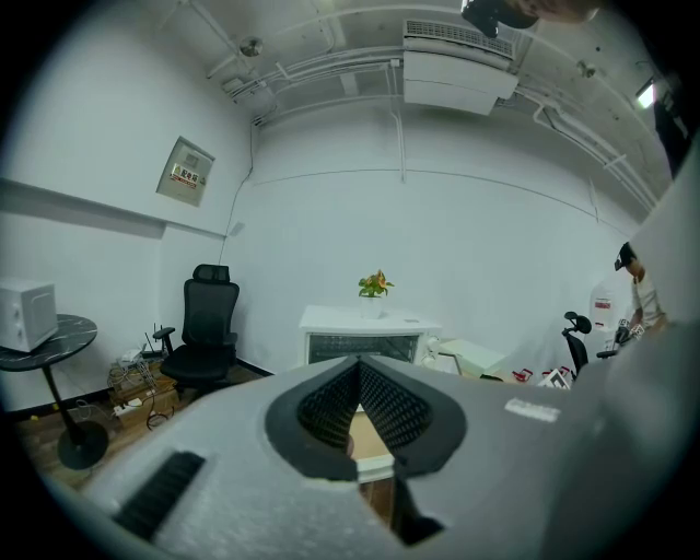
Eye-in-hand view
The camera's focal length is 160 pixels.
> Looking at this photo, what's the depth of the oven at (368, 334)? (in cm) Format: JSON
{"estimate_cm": 41.0}
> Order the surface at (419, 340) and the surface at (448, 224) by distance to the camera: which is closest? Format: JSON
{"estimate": "surface at (419, 340)"}
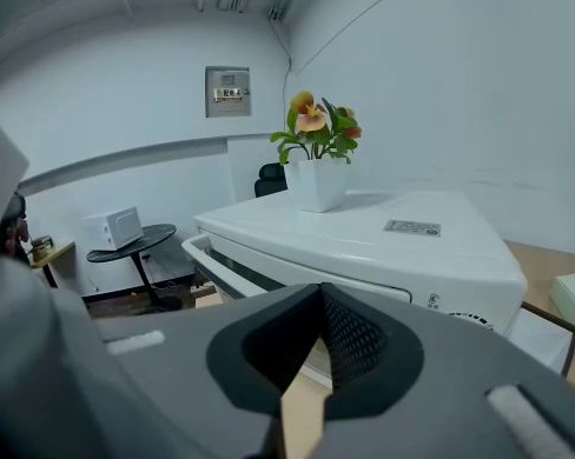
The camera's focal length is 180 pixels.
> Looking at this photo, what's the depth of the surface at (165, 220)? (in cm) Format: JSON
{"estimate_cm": 169.8}
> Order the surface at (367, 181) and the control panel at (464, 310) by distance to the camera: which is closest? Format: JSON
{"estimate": "control panel at (464, 310)"}
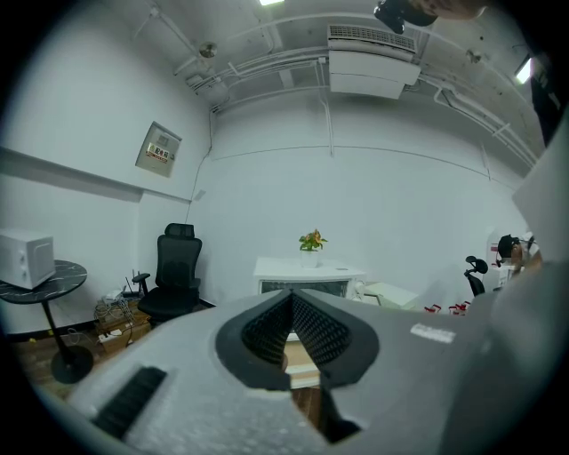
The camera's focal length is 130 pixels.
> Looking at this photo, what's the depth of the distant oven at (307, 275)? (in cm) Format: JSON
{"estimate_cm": 41.5}
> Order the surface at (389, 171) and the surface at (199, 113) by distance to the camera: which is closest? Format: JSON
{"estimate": "surface at (389, 171)"}
